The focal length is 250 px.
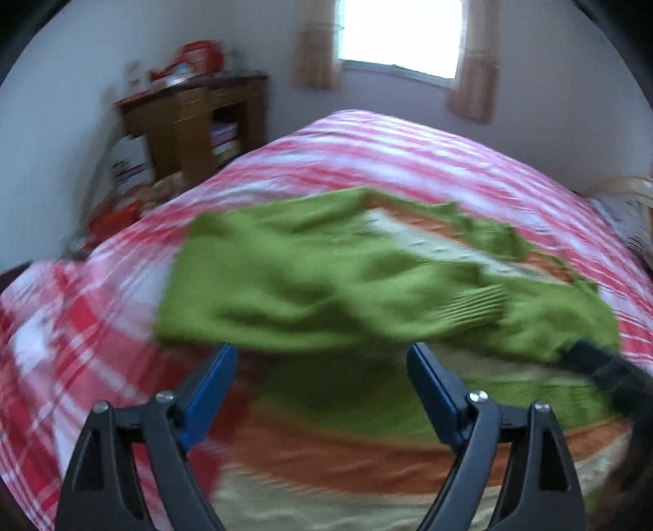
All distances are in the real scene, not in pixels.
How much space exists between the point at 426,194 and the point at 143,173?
1.648m

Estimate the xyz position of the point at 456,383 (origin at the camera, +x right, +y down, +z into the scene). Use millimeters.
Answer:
(51, 39, 77)

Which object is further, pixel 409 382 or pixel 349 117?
pixel 349 117

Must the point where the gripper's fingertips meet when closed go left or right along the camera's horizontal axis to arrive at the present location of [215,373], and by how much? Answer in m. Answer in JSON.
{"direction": "left", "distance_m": 0.039}

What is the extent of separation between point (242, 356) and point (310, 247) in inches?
4.15

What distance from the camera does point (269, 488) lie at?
0.292 ft

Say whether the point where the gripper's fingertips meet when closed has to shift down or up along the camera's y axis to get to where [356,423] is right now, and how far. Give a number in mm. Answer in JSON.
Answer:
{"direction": "down", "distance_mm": 43}

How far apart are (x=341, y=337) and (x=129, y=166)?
5.748ft

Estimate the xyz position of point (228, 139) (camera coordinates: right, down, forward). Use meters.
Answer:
(-0.677, -1.047, 1.586)

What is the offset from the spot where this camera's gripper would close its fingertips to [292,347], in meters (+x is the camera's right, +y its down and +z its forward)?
(-0.014, 0.004, 0.005)

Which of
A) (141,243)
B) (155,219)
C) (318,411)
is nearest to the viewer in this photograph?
(318,411)

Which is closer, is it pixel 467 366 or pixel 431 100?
pixel 467 366

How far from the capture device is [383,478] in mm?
97

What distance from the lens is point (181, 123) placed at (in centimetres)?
105.6

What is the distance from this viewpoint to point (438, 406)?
0.241 ft

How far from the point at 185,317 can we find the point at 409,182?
1.196 ft

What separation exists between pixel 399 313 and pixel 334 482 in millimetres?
108

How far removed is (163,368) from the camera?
0.426 feet

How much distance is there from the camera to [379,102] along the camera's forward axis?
1613 millimetres

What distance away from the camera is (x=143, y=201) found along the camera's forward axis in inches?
43.58

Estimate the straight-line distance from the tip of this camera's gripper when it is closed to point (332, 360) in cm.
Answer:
1.8

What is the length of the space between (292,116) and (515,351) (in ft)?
7.544

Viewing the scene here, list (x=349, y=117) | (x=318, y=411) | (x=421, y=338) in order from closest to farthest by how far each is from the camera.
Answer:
1. (x=318, y=411)
2. (x=421, y=338)
3. (x=349, y=117)

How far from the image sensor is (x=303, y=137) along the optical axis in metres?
0.539

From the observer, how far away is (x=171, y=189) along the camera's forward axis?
1.171m

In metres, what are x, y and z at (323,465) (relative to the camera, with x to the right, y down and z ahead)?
(0.002, 0.095, 0.101)
